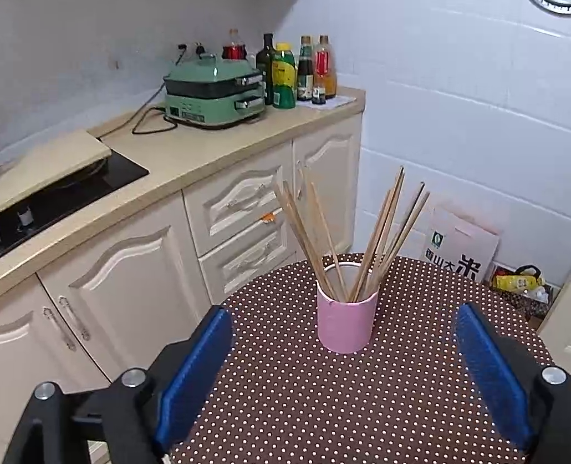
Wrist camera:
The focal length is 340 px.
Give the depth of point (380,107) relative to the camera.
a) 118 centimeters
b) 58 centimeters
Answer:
a)
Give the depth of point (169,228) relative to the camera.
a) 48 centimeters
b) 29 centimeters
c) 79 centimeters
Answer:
c)
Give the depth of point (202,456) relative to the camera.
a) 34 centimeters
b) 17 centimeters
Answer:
a)
